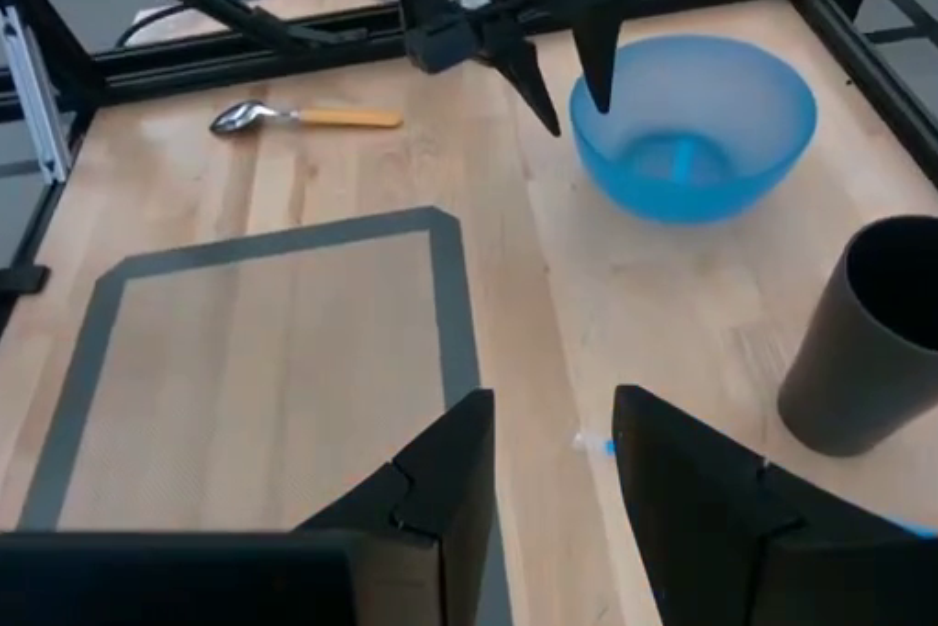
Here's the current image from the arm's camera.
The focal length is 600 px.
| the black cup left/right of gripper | Right. |
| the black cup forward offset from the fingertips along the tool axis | 7.1 inches. |
